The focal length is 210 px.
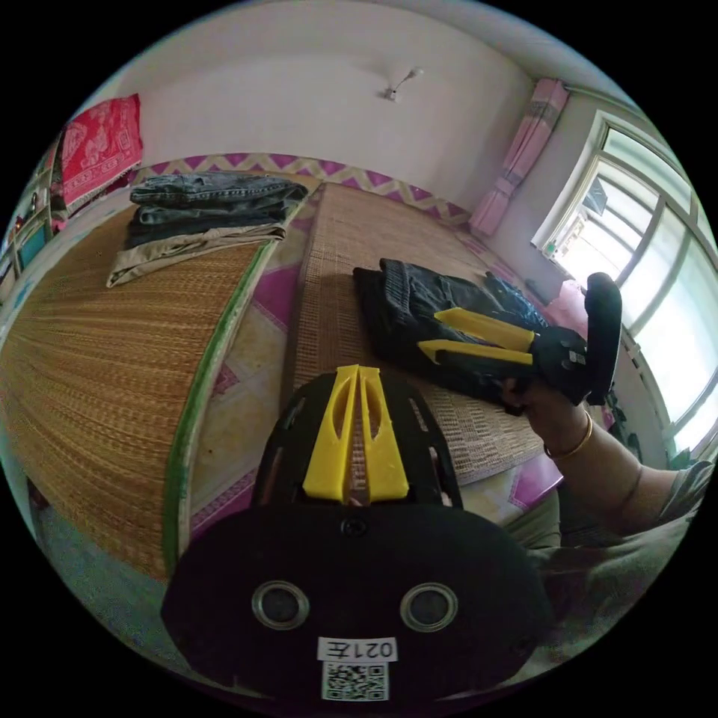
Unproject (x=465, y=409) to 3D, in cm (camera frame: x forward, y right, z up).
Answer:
(32.9, 17.4, -7.5)

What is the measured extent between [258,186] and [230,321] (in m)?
0.346

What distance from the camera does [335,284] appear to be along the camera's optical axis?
0.422 m

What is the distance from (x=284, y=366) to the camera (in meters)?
0.286

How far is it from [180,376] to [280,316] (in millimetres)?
189

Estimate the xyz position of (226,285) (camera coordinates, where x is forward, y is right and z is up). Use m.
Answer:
(0.312, -0.240, 0.141)

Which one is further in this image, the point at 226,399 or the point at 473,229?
the point at 473,229

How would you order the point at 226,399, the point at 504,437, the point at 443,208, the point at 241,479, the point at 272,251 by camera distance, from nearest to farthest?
the point at 241,479 → the point at 226,399 → the point at 504,437 → the point at 272,251 → the point at 443,208

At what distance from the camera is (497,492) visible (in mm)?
261

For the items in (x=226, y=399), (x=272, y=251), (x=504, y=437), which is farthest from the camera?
(x=272, y=251)

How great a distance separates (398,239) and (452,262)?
269mm

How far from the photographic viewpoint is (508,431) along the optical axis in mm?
330

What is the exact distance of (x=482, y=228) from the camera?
1.609 metres

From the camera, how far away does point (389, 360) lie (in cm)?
32.8

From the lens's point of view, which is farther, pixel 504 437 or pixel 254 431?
pixel 504 437

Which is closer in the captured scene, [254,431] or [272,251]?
[254,431]

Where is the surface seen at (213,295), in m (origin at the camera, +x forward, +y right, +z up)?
(0.290, -0.250, 0.116)

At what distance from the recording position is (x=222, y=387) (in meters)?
0.240

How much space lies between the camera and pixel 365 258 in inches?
21.44

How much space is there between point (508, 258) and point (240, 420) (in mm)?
2217

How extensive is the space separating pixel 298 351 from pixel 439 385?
9.05 inches

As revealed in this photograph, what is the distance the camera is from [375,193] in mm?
1601

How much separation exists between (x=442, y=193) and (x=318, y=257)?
208.8cm
